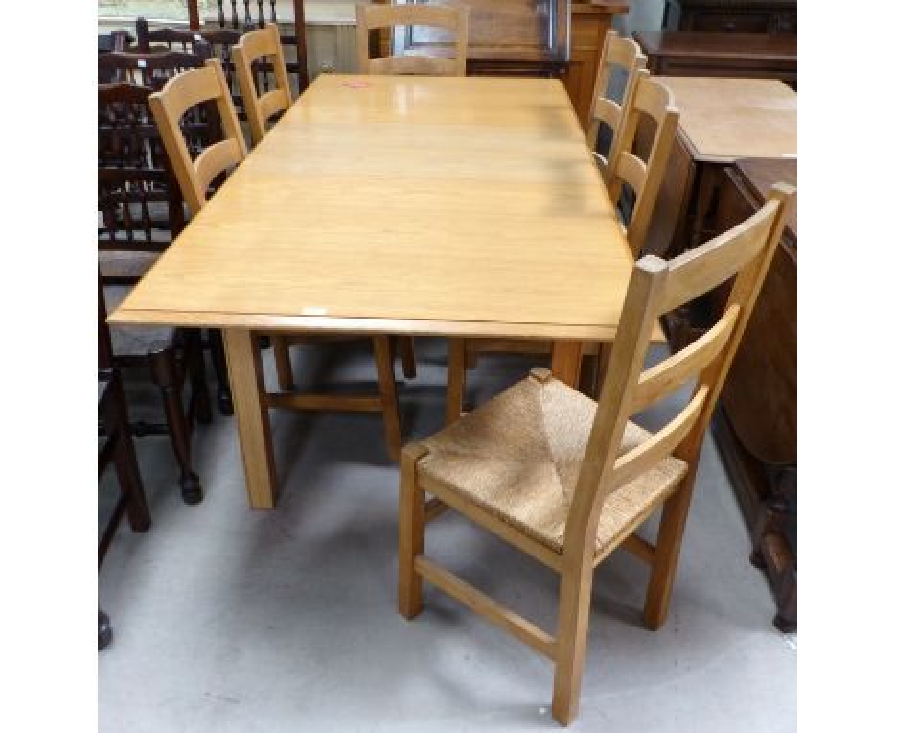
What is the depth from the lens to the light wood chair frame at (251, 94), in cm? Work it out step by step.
Edges: (243, 34), (266, 133)
Physical size across the view ≈ 30.5 cm
Size in the image = √((266 - 243)² + (133 - 34)²) = 102 px
Focal length ≈ 740 px
Depth = focal length · physical size / size in the image = 740 · 30.5 / 102 = 221.3 cm
